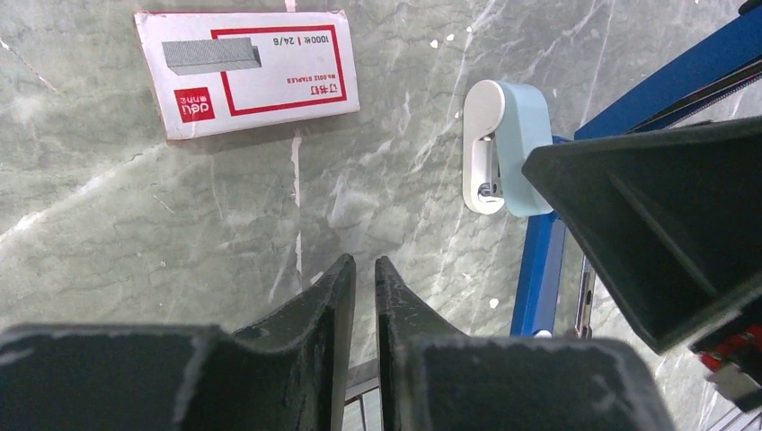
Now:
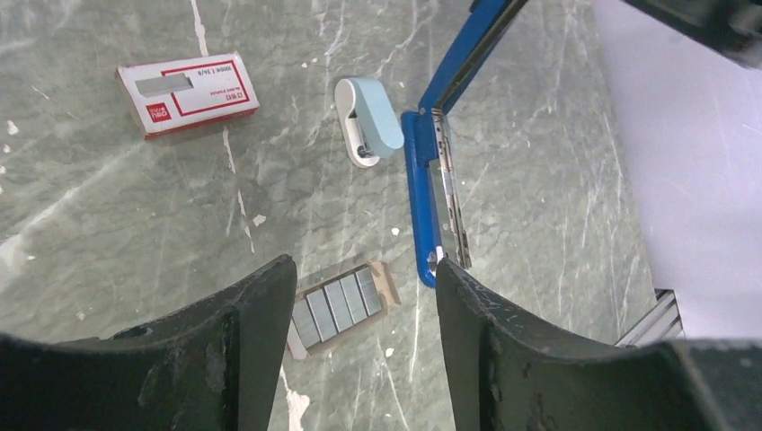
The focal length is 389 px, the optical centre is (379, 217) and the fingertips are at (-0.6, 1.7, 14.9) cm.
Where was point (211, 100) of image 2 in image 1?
[286, 91]
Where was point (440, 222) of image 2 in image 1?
[558, 296]
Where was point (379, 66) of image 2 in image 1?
[534, 61]
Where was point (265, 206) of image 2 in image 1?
[331, 260]
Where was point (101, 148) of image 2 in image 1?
[93, 148]
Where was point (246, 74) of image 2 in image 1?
[351, 51]
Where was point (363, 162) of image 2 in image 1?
[481, 206]
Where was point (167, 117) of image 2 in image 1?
[208, 114]
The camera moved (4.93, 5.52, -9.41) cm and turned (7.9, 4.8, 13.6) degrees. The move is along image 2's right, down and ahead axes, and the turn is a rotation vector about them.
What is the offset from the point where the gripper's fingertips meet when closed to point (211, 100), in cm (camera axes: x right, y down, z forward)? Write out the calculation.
Match in image 1: (286, 91)
Lens distortion: small
Corrected for the turn = (286, 91) rotated by (-7.9, -4.8, -13.6) degrees = (234, 174)
Disparity in y = 174 − 100 = 74 px
Pixels from centre = 174 − 217 = -43 px
Depth = (focal length × move down − pixels from centre × move ahead) / disparity = (389 × 5.52 − (-43) × (-9.41)) / 74 = (2147.28 − 404.63) / 74 = 1742.65 / 74 = 23.5 cm
Right of the camera = (x − centre x) × depth / focal length = (211 − 379) × 23.5 / 389 = -10.1 cm
Down from the camera = (y − centre y) × depth / focal length = (100 − 217) × 23.5 / 389 = -7.1 cm
From the fingertips = (right, down, depth) − fingertips = (-10.1, -7.1, 23.5) − (-0.6, 1.7, 14.9) = (-9.5, -8.8, 8.6) cm
Between the fingers? no
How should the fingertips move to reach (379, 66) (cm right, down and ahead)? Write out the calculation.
Match in image 1: (534, 61)
Lens distortion: small
Corrected for the turn = (534, 61) rotated by (-7.9, -4.8, -13.6) degrees = (460, 97)
Disparity in x = 460 − 379 = 81 px
Pixels from centre = 460 − 379 = 81 px
Depth = (focal length × move right − pixels from centre × move ahead) / disparity = (389 × 4.93 − 81 × (-9.41)) / 81 = (1917.77 − (-762.21)) / 81 = 2679.98 / 81 = 33.1 cm
Right of the camera = (x − centre x) × depth / focal length = (379 − 379) × 33.1 / 389 = 0.0 cm
Down from the camera = (y − centre y) × depth / focal length = (66 − 217) × 33.1 / 389 = -12.8 cm
From the fingertips = (right, down, depth) − fingertips = (0.0, -12.8, 33.1) − (-0.6, 1.7, 14.9) = (0.6, -14.5, 18.2) cm
Between the fingers? no
